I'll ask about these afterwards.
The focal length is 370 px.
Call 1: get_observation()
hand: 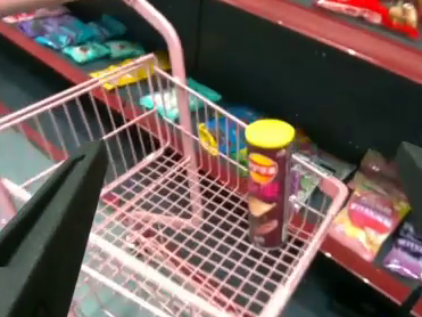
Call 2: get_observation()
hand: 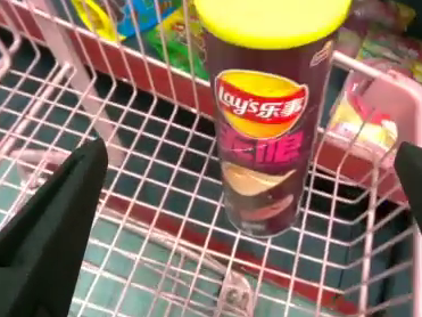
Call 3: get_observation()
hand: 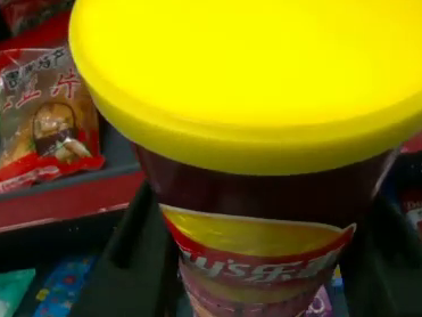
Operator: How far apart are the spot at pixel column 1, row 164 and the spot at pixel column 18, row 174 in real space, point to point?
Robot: approx 3.5 cm
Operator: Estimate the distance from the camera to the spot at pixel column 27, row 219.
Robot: About 47.8 cm.
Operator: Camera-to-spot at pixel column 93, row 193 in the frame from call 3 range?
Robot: About 44.2 cm from the camera.
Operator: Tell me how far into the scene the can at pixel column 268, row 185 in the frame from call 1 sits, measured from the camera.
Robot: Looks like 53.1 cm.
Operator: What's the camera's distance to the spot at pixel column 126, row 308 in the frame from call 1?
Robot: 111.6 cm, roughly.
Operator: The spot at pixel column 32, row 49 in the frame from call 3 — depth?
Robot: Close to 54.3 cm.
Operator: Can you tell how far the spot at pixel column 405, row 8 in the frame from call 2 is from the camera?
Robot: Roughly 58.9 cm.
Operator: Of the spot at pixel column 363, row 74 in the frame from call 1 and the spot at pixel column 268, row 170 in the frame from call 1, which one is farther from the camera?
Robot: The spot at pixel column 363, row 74 in the frame from call 1 is farther.
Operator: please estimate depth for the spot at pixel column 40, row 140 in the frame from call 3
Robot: I'd estimate 47.6 cm.
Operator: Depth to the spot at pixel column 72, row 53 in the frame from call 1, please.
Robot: It's roughly 121.4 cm from the lens.
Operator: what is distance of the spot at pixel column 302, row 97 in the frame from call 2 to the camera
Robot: About 17.7 cm.
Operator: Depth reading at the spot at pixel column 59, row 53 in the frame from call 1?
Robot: Roughly 123.3 cm.
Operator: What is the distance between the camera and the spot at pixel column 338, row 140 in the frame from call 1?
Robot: Approximately 98.3 cm.
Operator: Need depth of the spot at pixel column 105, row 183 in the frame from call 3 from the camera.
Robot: The depth is 43.5 cm.
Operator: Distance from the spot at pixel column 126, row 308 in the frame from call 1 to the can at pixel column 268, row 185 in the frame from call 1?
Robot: Best guess: 79.4 cm.
